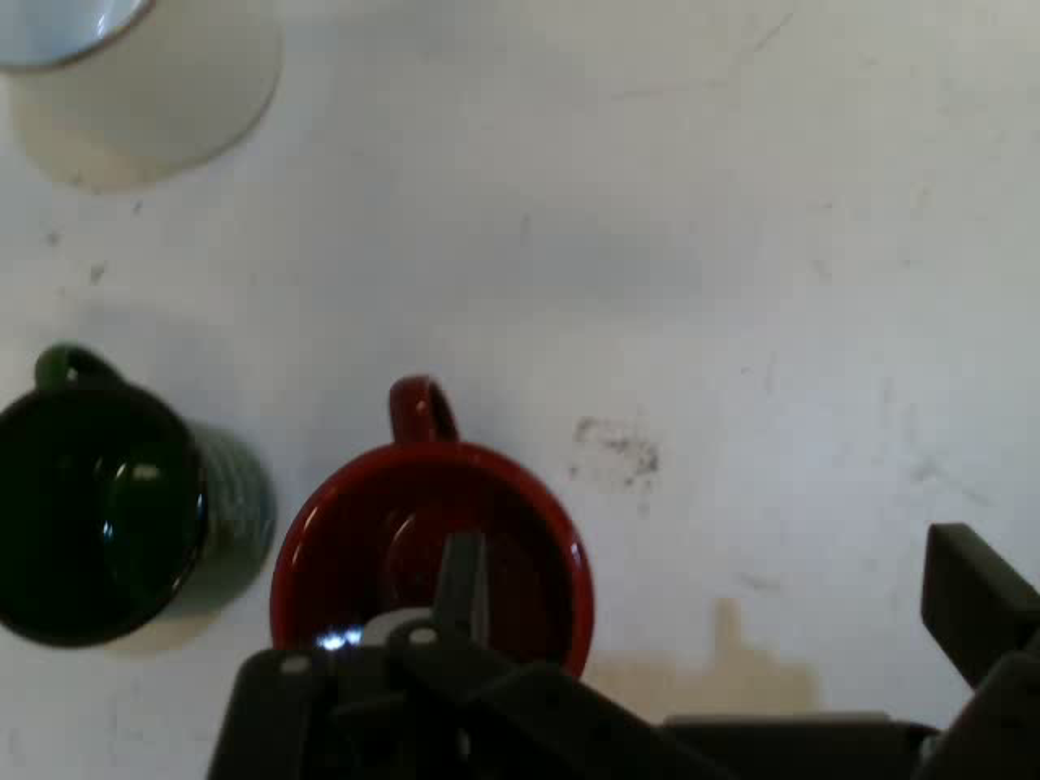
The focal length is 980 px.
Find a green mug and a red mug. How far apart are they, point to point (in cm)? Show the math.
Green mug: at (121, 494), depth: about 39.4 cm
Red mug: at (359, 559), depth: about 34.8 cm
Gap across the image: about 10.4 cm
Depth gap = 39.4 - 34.8 = 4.6 cm
Distance = sqrt(gap across the image^2 + depth gap^2) = sqrt(10.4^2 + 4.6^2) = 11.4 cm
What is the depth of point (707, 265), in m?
0.39
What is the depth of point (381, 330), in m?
0.40
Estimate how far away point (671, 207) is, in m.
0.39
